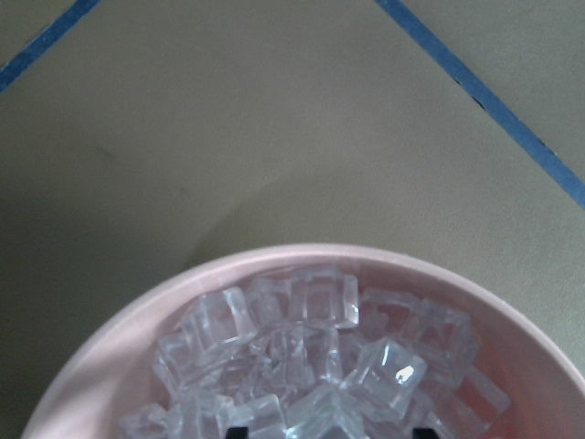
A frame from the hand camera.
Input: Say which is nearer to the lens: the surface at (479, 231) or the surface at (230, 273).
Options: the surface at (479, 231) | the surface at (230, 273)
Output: the surface at (230, 273)
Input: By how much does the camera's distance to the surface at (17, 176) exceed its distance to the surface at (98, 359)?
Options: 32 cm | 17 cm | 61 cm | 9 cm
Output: 9 cm
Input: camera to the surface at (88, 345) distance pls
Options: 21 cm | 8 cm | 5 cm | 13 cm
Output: 13 cm
